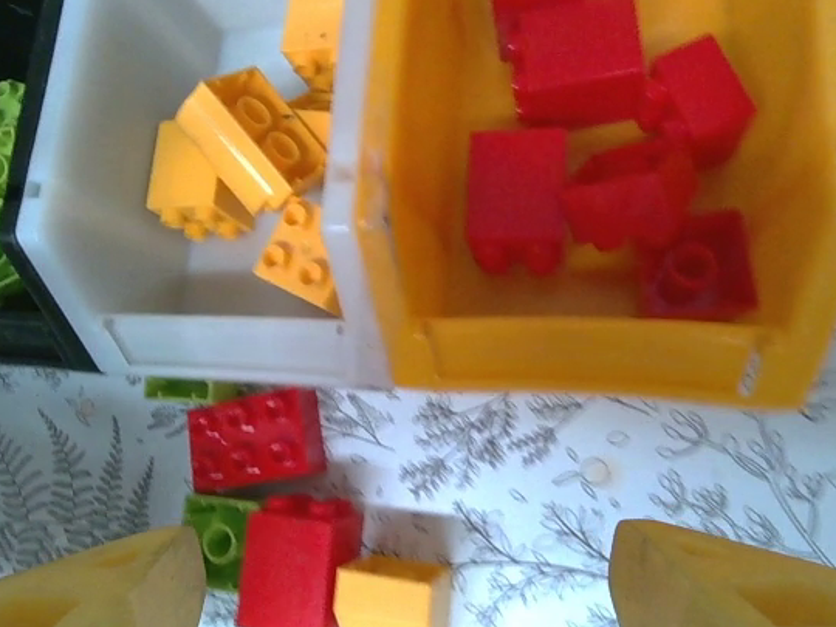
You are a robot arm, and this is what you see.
**How far is the white bin near (226, 350) from the end effector fingertips?**
approximately 139mm

